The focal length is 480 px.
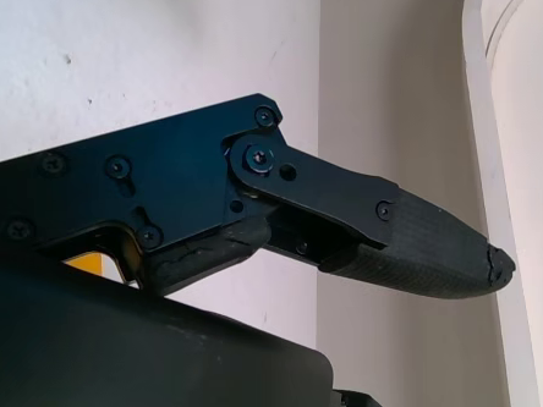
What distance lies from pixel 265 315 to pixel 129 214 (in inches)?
18.48

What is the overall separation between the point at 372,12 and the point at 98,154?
1.050m

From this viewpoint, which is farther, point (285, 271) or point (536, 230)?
point (536, 230)

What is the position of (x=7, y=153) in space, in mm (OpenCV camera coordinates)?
(-127, -24, 238)

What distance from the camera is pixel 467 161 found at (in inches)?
34.18

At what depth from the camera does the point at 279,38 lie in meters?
0.676

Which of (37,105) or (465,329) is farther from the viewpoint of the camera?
(465,329)

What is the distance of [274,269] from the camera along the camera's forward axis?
57.6 cm

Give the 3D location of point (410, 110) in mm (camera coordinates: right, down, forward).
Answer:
(276, -183, 957)

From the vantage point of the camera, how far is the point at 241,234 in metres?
0.088

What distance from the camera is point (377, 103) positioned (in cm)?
97.1

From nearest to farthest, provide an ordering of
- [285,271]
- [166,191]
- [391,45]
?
[166,191] < [285,271] < [391,45]

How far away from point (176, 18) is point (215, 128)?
1.171 feet

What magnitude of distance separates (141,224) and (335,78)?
0.912 m

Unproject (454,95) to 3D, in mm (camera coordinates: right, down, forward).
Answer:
(355, -208, 932)

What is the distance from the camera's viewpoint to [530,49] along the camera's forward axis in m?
0.991

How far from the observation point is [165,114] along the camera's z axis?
37.8 cm

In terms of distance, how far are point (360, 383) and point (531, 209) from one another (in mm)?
422

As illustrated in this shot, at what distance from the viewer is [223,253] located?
87 millimetres

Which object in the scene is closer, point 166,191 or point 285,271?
point 166,191

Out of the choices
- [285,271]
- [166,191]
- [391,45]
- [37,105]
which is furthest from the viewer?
[391,45]

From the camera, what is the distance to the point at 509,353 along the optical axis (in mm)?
601

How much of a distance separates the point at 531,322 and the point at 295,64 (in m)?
0.542
